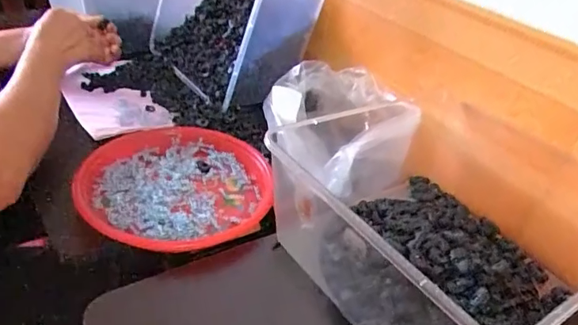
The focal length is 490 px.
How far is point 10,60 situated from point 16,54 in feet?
0.055

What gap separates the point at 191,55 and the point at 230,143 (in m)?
0.305

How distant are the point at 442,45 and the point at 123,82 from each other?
0.554 m

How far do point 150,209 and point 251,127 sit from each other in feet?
0.761

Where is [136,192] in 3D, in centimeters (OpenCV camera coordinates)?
(-19.1, 3.7, 60.9)

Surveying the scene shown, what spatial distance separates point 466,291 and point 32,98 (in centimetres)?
53.3

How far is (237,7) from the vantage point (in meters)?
0.905

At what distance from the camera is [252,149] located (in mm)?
690

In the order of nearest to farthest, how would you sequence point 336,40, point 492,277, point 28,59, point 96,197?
1. point 492,277
2. point 96,197
3. point 28,59
4. point 336,40

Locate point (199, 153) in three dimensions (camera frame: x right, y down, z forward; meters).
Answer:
(-0.129, -0.013, 0.699)

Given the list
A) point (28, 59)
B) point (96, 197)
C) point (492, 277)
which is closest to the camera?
point (492, 277)

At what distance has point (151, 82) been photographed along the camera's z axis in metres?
0.886

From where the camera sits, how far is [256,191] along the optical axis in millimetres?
654

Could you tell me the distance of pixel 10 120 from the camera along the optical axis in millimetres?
542

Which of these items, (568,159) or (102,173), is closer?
(568,159)

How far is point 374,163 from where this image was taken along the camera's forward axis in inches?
24.94

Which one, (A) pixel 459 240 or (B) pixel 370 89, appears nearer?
(A) pixel 459 240

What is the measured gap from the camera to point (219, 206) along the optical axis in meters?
0.608

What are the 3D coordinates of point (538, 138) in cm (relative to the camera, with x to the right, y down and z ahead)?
(29.1, -2.8, 56.9)

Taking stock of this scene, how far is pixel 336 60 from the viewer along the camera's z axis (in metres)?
0.851

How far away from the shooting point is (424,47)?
0.711 metres

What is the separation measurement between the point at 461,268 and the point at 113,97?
0.613 m

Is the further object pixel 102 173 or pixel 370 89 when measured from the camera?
pixel 370 89
